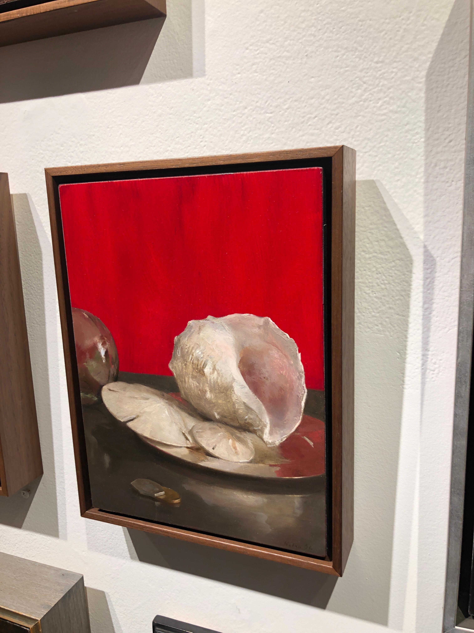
Question: Tell me how wide the dark framed artwork at (213, 345) is. In mm, please.
Answer: Approx. 276 millimeters

Question: Could you estimate how far the dark framed artwork at (213, 345) is from the camera? In mm, please.
Answer: Approx. 651 millimeters

